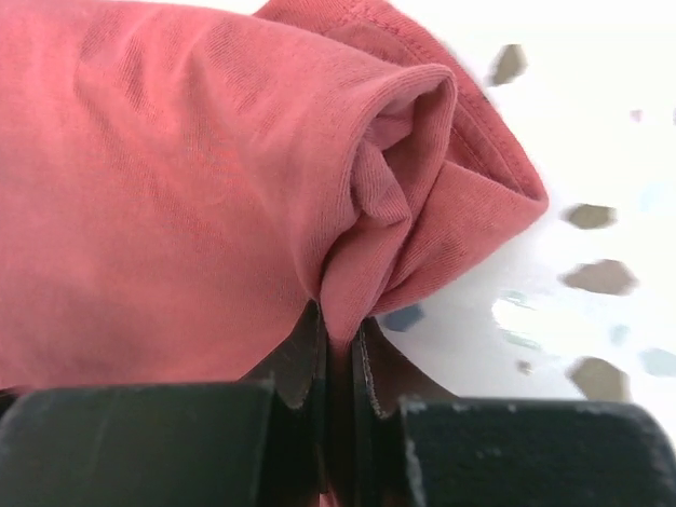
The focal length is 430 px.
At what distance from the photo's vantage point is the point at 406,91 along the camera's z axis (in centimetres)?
10.3

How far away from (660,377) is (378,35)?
0.143m

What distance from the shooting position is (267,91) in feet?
0.378

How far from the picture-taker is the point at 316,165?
10.0 cm

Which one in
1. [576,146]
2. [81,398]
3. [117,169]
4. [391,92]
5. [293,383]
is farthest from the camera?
[117,169]

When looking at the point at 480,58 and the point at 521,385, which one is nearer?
the point at 480,58

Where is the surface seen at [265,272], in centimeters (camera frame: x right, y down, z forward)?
(-2.4, 0.6, 14.2)

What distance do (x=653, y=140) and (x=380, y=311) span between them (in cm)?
9.3

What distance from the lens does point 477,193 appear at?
0.368ft

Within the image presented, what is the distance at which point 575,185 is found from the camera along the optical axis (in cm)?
12.7

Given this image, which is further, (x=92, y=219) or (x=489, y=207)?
(x=92, y=219)

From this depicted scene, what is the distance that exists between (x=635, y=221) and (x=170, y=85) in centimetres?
14.8

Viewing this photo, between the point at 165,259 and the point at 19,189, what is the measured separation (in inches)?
2.54

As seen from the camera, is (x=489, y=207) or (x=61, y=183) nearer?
(x=489, y=207)

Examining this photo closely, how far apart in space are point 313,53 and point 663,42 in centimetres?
9.4

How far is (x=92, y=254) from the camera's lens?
0.158 metres

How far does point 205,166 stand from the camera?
0.137 metres

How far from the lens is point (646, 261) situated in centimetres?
12.8

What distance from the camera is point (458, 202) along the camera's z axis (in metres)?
0.113

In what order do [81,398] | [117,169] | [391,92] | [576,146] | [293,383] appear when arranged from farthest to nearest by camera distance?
[117,169] → [576,146] → [391,92] → [293,383] → [81,398]

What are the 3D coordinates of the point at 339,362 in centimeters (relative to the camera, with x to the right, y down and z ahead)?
(0.0, 2.7, 10.5)

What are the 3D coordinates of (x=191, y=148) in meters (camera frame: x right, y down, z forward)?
(-0.046, -0.033, 0.135)

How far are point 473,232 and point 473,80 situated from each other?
0.048 m
